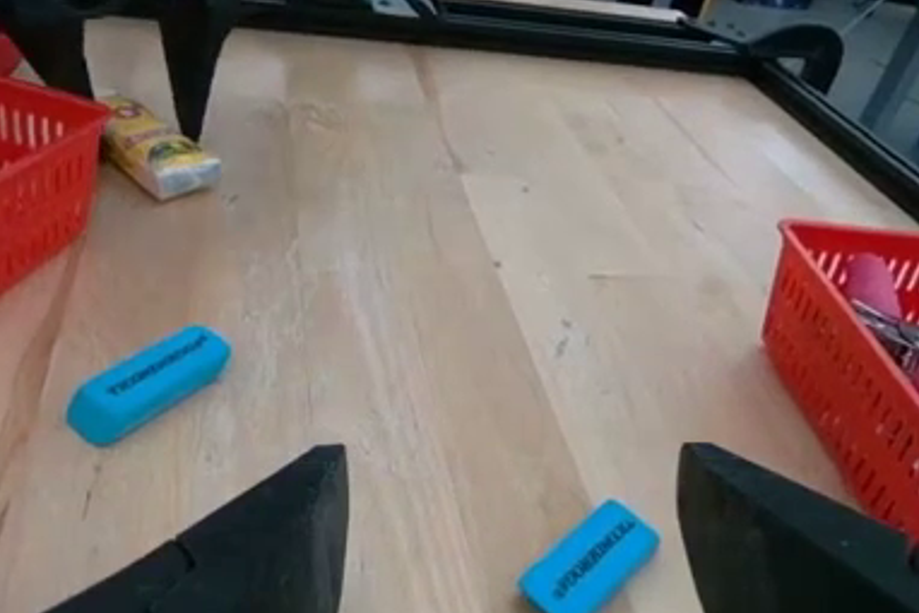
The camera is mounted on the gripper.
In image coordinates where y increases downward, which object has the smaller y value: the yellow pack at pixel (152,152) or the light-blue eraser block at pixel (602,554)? the yellow pack
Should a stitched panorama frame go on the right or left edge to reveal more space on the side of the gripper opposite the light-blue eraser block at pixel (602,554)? left
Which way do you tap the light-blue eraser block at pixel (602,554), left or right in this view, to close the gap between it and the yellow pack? left
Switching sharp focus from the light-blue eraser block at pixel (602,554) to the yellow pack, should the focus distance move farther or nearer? farther
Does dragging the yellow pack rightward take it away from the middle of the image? no
